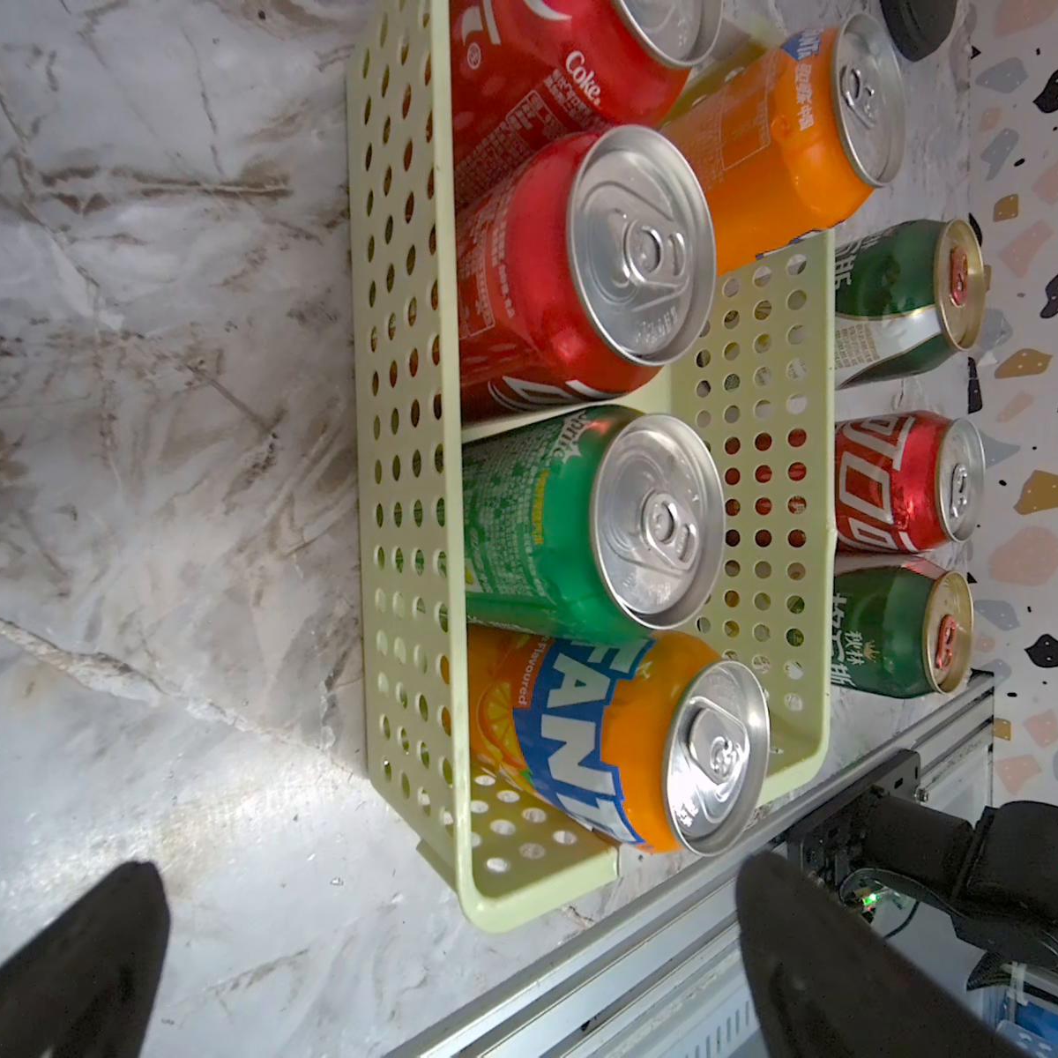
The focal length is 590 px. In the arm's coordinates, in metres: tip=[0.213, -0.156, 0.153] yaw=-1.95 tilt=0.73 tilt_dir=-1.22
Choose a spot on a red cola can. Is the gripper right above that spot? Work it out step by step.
Red cola can: pixel (585, 244)
Going straight down, the gripper lands at: (227, 699)
Error right in the image ≈ 0.055 m
Error up in the image ≈ 0.120 m
Image right, in the arm's axes = (cos(yaw), sin(yaw)) = (cos(-1.95), sin(-1.95)) = (-0.370, -0.929)
Image up, in the arm's axes = (-sin(yaw), cos(yaw)) = (0.929, -0.370)
Move = error right × image right + error up × image up = 0.055 × (-0.370, -0.929) + 0.120 × (0.929, -0.370) = (0.091, -0.095) m
New position = tip + move = (0.213, -0.156) + (0.091, -0.095) = (0.304, -0.251) m
Length of the move = √(0.091² + (-0.095)²) = 0.132 m
Lined up (within 0.02 m)? 0.132 ≥ 0.02, so no
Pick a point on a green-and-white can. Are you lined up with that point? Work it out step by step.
Green-and-white can: pixel (909, 277)
Going straight down, the gripper lands at: (227, 699)
Error right in the image ≈ 0.265 m
Error up in the image ≈ 0.163 m
Image right, in the arm's axes = (cos(yaw), sin(yaw)) = (cos(-1.95), sin(-1.95)) = (-0.370, -0.929)
Image up, in the arm's axes = (-sin(yaw), cos(yaw)) = (0.929, -0.370)
Move = error right × image right + error up × image up = 0.265 × (-0.370, -0.929) + 0.163 × (0.929, -0.370) = (0.053, -0.306) m
New position = tip + move = (0.213, -0.156) + (0.053, -0.306) = (0.266, -0.462) m
Length of the move = √(0.053² + (-0.306)²) = 0.311 m
Lined up (within 0.02 m)? 0.311 ≥ 0.02, so no
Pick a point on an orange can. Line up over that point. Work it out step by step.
Orange can: pixel (791, 126)
Going straight down, the gripper lands at: (227, 699)
Error right in the image ≈ 0.156 m
Error up in the image ≈ 0.184 m
Image right, in the arm's axes = (cos(yaw), sin(yaw)) = (cos(-1.95), sin(-1.95)) = (-0.370, -0.929)
Image up, in the arm's axes = (-sin(yaw), cos(yaw)) = (0.929, -0.370)
Move = error right × image right + error up × image up = 0.156 × (-0.370, -0.929) + 0.184 × (0.929, -0.370) = (0.113, -0.213) m
New position = tip + move = (0.213, -0.156) + (0.113, -0.213) = (0.326, -0.369) m
Length of the move = √(0.113² + (-0.213)²) = 0.241 m
Lined up before moving (within 0.02 m)? 0.241 ≥ 0.02, so no
